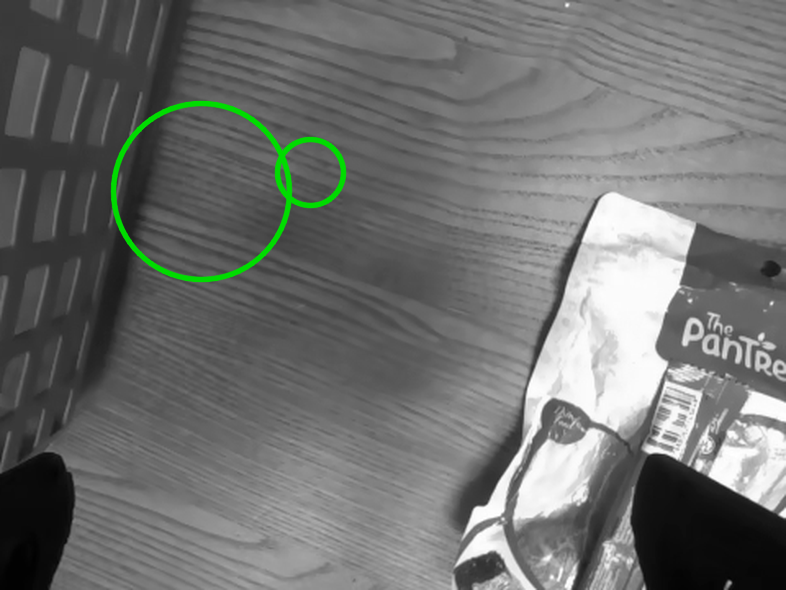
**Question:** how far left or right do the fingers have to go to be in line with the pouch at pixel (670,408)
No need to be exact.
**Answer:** Right: 141mm.

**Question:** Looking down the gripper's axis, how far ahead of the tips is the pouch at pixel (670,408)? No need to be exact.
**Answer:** About 112mm.

